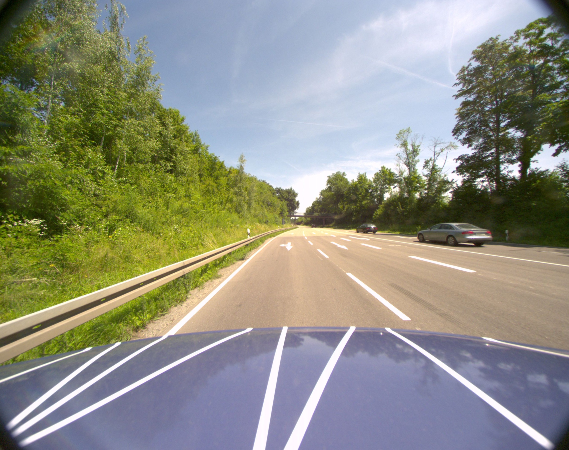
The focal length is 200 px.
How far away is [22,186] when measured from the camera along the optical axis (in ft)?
19.7

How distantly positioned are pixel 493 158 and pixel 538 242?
11325 millimetres

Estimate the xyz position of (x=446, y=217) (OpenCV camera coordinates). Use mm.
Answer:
(20820, -1261, 25911)

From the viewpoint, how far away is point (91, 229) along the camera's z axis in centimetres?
798

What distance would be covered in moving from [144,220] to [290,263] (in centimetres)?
756

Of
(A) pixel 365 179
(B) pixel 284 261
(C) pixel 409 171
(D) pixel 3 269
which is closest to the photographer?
(D) pixel 3 269

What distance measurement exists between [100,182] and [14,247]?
20.5ft

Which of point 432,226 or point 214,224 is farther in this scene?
point 432,226

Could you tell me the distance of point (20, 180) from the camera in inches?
200

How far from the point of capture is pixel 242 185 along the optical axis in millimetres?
32933

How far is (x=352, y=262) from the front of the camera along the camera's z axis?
338 inches

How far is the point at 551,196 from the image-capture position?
16.4 metres

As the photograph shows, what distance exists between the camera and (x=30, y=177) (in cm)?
524

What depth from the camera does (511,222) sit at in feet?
60.0

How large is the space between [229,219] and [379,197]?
1546 inches

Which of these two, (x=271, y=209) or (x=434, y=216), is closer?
(x=434, y=216)

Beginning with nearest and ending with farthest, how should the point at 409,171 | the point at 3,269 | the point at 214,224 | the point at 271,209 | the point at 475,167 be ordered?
the point at 3,269 → the point at 214,224 → the point at 475,167 → the point at 409,171 → the point at 271,209

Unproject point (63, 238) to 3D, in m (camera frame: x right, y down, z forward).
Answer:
(-7.27, 0.35, 6.54)

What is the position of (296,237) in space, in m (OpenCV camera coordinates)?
(1.24, 1.27, 23.97)

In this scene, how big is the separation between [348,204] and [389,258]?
175 feet

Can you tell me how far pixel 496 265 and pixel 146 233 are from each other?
48.2ft

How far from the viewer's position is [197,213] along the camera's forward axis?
17.2 meters

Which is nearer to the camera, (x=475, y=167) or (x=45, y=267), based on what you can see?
(x=45, y=267)
